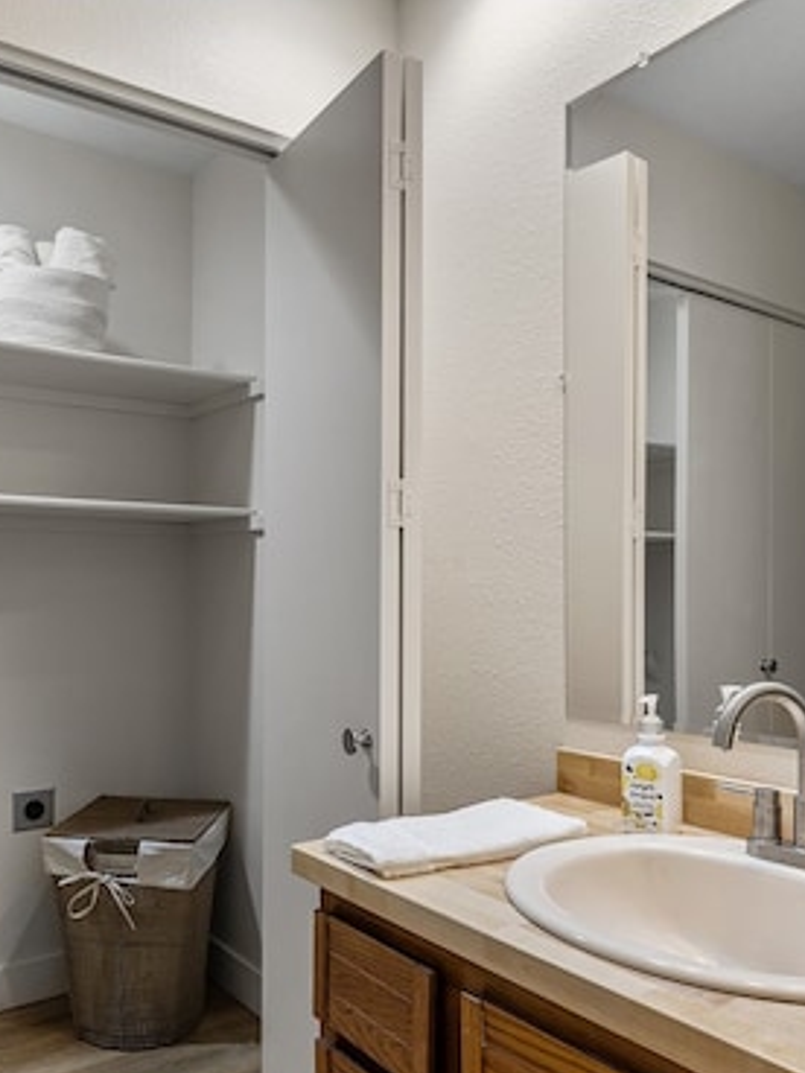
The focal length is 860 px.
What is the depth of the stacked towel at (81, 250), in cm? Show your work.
Edge pixels: (43, 260), (111, 277)
Physical size ≈ 18.4 cm
Apparent size = sqrt((111 - 43)^2 + (277 - 260)^2) = 70 px
Distance from the camera = focal length * physical size / apparent size = 860 * 18.4 / 70 = 226.1 cm
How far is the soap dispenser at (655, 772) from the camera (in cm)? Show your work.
Edge pixels: (652, 693), (651, 832)
Physical size ≈ 19.5 cm
Apparent size = sqrt((652 - 651)^2 + (832 - 693)^2) = 139 px
Distance from the camera = focal length * physical size / apparent size = 860 * 19.5 / 139 = 120.6 cm
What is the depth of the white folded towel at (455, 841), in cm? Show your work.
Edge pixels: (334, 856), (572, 817)
Physical size ≈ 31.9 cm
Apparent size = sqrt((572 - 334)^2 + (856 - 817)^2) = 241 px
Distance from the camera = focal length * physical size / apparent size = 860 * 31.9 / 241 = 113.8 cm
